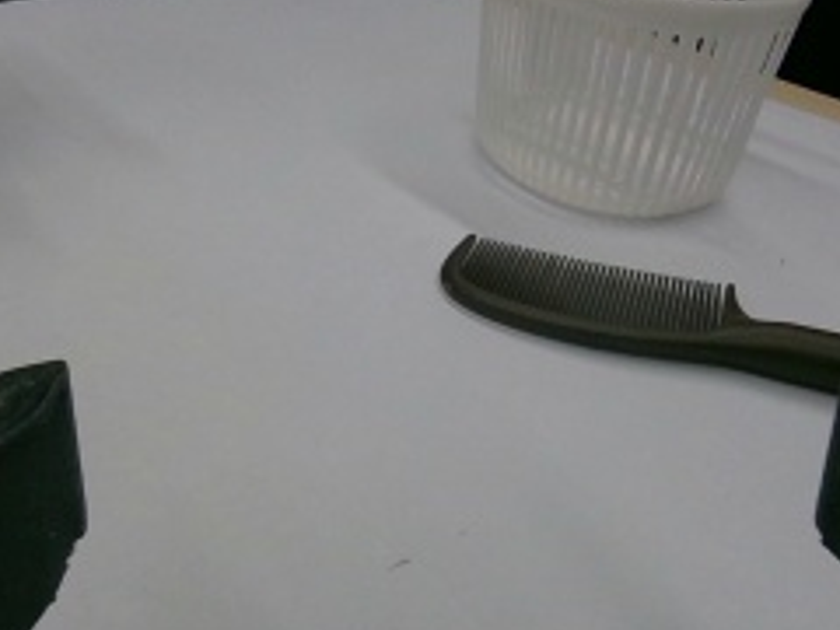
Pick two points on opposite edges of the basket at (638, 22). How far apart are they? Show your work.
Physical size ≈ 11.9 cm
Opposite edges: (481, 70), (775, 70)
Size in pixels = 775 − 481 = 294 px
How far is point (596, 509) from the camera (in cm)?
21.1
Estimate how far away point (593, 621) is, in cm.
18.4
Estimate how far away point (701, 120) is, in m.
0.300
